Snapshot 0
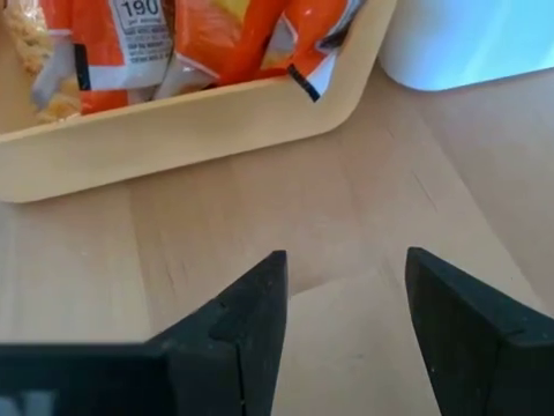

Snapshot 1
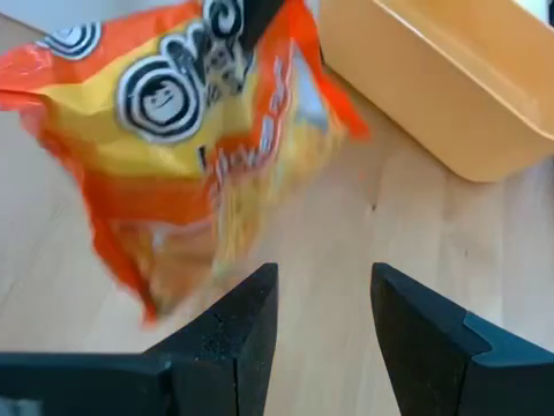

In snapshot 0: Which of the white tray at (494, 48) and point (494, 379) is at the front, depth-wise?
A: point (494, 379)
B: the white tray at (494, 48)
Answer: A
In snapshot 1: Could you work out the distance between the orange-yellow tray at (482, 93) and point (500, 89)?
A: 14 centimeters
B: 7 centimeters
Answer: A
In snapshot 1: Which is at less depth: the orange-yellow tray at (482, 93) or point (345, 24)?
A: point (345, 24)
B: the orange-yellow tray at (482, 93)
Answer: B
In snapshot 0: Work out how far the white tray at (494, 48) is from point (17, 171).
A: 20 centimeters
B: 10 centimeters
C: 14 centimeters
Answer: A
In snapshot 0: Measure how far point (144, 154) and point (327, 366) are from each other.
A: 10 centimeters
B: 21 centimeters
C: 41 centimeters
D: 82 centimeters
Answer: A
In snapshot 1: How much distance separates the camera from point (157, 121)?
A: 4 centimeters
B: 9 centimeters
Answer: B
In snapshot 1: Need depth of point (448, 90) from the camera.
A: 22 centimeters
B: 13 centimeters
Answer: A
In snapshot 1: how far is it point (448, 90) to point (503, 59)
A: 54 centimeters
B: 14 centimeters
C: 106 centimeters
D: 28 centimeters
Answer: B
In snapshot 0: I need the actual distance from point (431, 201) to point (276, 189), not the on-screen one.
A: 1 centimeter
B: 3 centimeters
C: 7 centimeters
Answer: C
